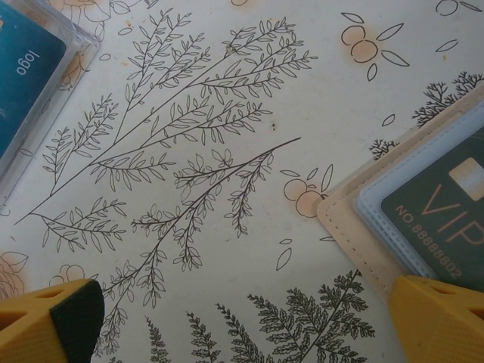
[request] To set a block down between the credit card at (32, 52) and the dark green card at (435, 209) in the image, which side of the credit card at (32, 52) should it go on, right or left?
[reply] Right
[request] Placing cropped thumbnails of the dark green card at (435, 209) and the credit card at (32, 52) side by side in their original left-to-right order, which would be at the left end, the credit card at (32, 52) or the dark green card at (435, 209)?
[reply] The credit card
